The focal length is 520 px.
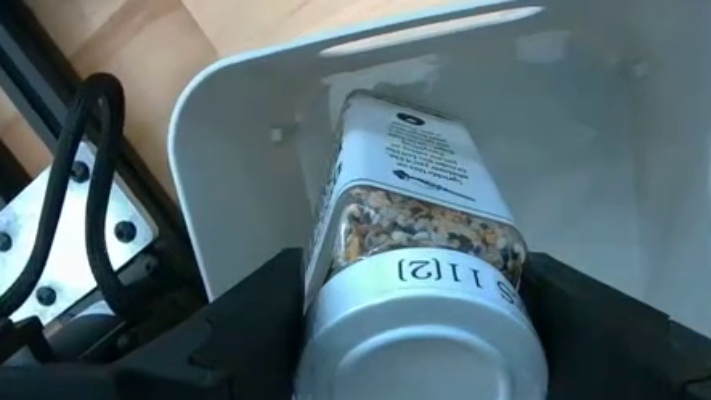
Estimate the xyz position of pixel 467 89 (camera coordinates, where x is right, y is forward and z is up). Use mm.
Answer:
(42, 193, 41)

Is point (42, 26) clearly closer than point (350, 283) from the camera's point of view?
No

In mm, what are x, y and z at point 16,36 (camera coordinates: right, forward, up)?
(-141, 211, 68)

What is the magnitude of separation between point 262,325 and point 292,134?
141 mm

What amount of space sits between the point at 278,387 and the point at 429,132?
3.60 inches

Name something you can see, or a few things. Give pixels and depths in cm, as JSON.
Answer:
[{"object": "silver cap", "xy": [414, 291], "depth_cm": 8.4}]

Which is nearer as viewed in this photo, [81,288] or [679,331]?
[679,331]

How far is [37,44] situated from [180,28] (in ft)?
0.21

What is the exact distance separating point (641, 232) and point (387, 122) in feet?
0.37

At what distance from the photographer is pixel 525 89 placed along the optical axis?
18.9 centimetres

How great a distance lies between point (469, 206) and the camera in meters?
0.11

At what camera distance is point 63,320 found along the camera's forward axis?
229 millimetres

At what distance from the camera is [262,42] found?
0.21 meters

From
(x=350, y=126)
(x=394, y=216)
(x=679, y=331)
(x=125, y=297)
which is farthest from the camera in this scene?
(x=125, y=297)

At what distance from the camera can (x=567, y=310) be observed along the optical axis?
8.4 centimetres

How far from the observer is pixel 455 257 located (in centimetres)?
9.3

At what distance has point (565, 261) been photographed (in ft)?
0.67

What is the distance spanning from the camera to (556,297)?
8.8cm
